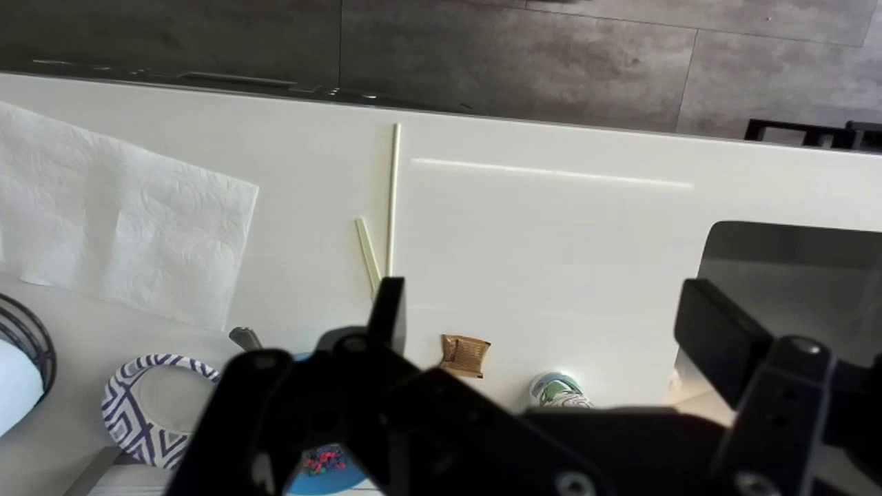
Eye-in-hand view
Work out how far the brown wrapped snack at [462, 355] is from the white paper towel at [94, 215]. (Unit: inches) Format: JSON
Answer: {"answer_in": 17}
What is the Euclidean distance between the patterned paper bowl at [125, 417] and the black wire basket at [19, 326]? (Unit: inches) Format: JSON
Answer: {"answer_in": 6}
